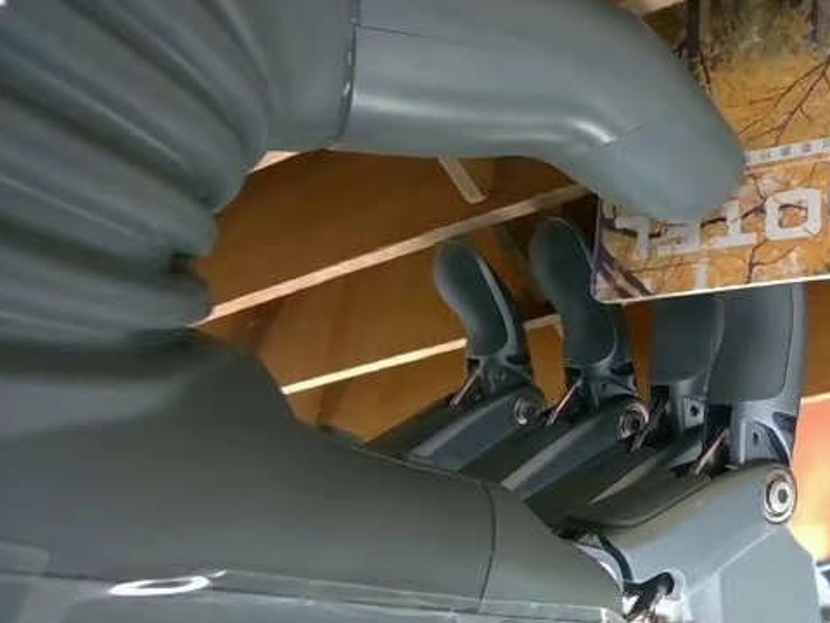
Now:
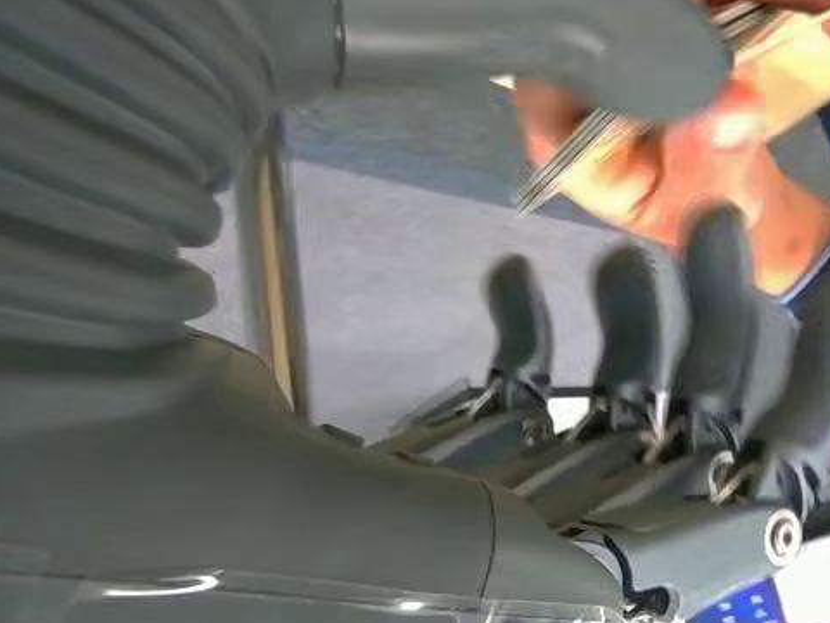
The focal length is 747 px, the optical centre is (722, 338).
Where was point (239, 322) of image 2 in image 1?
hidden
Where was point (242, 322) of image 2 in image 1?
hidden
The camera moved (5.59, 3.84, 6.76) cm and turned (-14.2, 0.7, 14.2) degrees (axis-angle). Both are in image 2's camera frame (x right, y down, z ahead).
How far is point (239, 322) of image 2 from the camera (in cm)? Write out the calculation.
Match in image 1: hidden, so can't triangulate
Depth by eye: about 80.4 cm
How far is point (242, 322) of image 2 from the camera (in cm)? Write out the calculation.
Match in image 1: hidden, so can't triangulate
Depth by eye: about 80.1 cm
